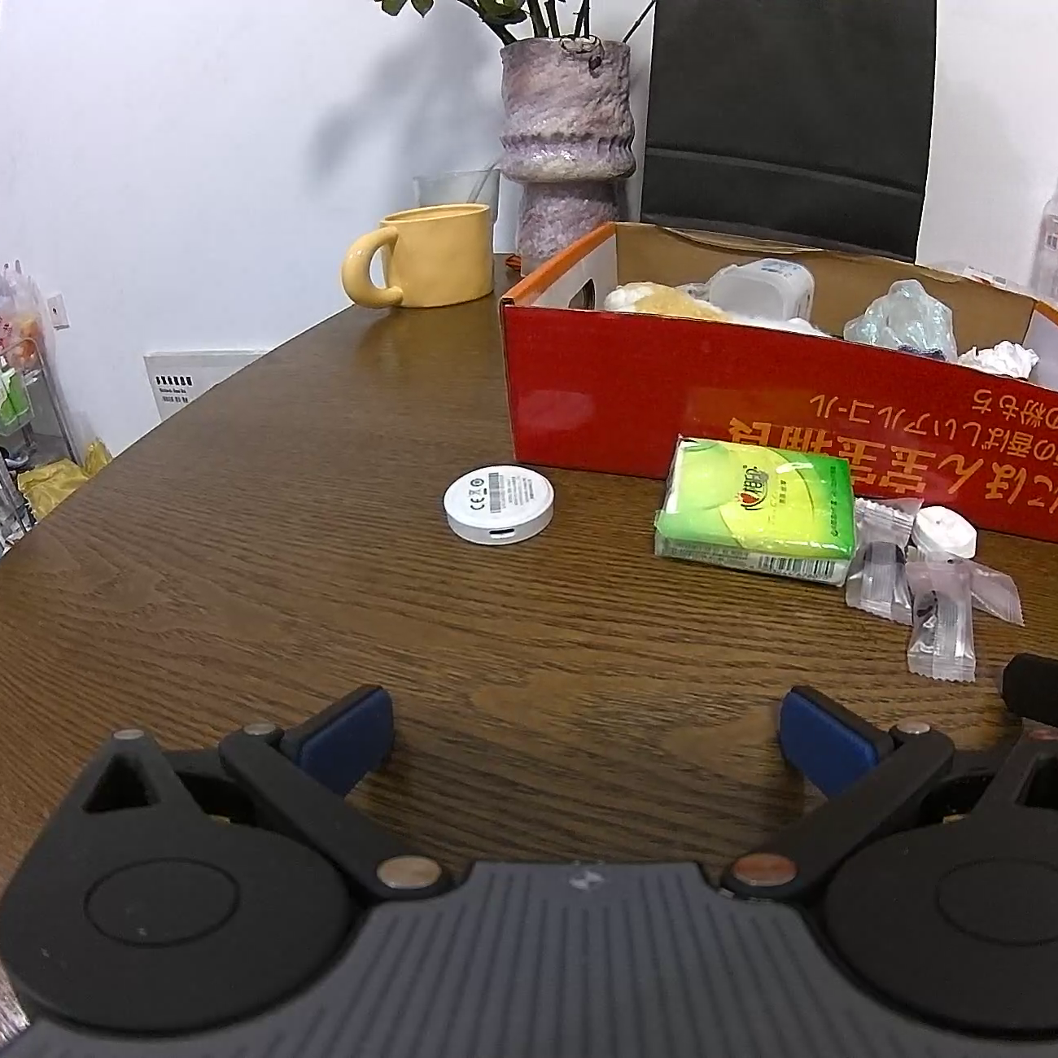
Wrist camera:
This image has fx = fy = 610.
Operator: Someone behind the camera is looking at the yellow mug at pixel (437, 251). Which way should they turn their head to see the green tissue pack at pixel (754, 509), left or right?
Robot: right
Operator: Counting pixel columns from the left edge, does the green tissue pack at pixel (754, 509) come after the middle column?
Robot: yes
